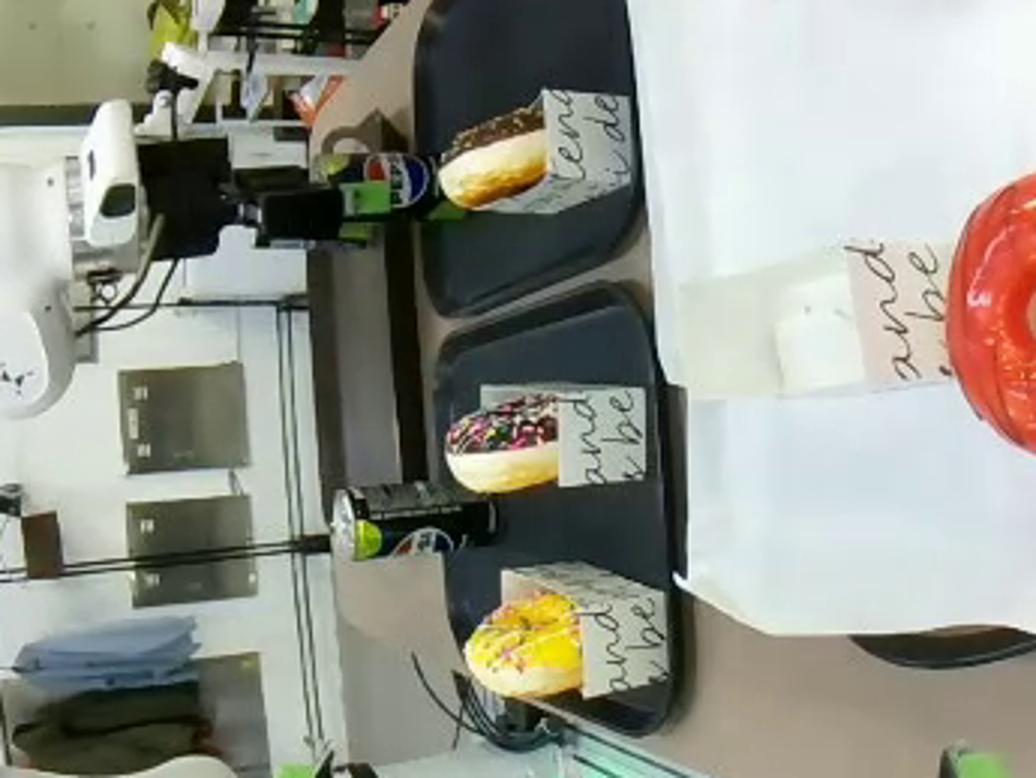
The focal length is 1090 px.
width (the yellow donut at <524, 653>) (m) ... 0.051
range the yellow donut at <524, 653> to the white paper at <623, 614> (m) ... 0.060
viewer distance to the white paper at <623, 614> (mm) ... 572
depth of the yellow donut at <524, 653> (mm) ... 589
